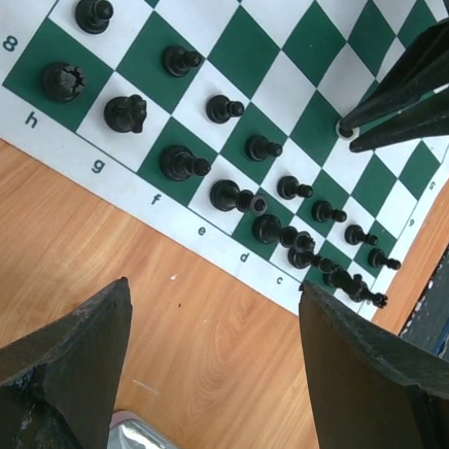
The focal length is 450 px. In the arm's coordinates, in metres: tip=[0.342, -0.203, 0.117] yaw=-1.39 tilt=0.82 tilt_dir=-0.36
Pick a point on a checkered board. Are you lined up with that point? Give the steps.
Checkered board: pixel (300, 45)
Where the gripper would land, going straight down: (118, 232)
Error right in the image ≈ 0.116 m
Error up in the image ≈ 0.108 m
Image right, in the arm's axes = (cos(yaw), sin(yaw)) = (cos(-1.39), sin(-1.39)) = (0.180, -0.984)
Image up, in the arm's axes = (-sin(yaw), cos(yaw)) = (0.984, 0.180)
Move = error right * image right + error up * image up = 0.116 * (0.180, -0.984) + 0.108 * (0.984, 0.180) = (0.127, -0.095) m
New position = tip + move = (0.342, -0.203) + (0.127, -0.095) = (0.469, -0.298) m
Length of the move = sqrt(0.127^2 + (-0.095)^2) = 0.159 m
Lined up (within 0.02 m)? 0.159 >= 0.02, so no
